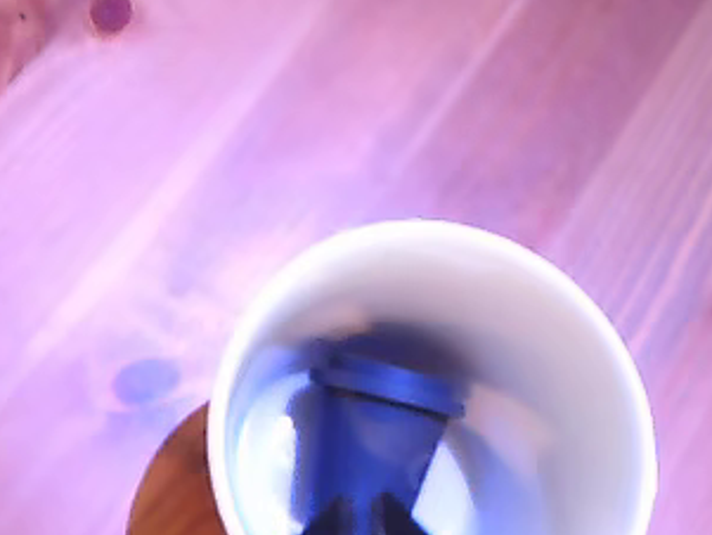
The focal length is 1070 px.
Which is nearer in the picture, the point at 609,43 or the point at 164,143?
the point at 164,143

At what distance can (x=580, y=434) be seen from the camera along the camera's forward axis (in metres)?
0.218

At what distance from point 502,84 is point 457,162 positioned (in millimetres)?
29

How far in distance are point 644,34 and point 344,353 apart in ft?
0.472

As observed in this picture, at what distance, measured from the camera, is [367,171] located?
29.1 centimetres

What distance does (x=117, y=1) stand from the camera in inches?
11.39

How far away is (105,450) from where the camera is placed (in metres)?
0.254

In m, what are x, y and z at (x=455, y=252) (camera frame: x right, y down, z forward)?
(0.019, -0.003, 0.208)

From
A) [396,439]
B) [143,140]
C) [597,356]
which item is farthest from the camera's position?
[143,140]

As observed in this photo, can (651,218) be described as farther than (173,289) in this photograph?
Yes

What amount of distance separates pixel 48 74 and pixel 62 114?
0.039ft

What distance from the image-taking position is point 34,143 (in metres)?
0.272

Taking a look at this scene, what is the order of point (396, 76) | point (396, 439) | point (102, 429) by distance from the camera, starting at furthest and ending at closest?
point (396, 76)
point (102, 429)
point (396, 439)

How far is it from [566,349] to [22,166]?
14.4 cm

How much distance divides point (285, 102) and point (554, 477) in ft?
0.410

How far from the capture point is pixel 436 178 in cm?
29.5

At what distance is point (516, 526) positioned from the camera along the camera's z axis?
0.239 meters

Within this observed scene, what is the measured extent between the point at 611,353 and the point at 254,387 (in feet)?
0.259

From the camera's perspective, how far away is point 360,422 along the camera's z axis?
0.766 feet

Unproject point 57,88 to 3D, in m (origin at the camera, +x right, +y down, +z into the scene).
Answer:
(-0.078, -0.047, 0.278)

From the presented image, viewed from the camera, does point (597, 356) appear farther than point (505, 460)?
No

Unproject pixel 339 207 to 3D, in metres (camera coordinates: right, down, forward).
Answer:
(-0.004, -0.016, 0.286)

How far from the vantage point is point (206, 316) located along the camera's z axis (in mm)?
269
